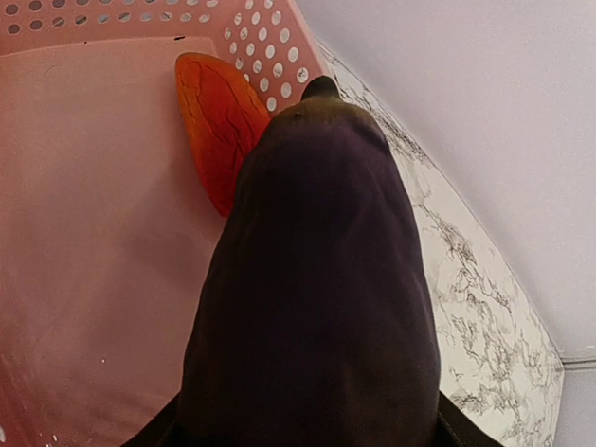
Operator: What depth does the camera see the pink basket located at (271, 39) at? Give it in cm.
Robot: 17.4 centimeters.
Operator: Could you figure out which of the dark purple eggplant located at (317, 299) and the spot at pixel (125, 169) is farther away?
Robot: The spot at pixel (125, 169).
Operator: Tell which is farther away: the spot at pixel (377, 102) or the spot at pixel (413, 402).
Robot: The spot at pixel (377, 102).
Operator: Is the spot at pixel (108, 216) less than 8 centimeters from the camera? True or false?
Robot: False.
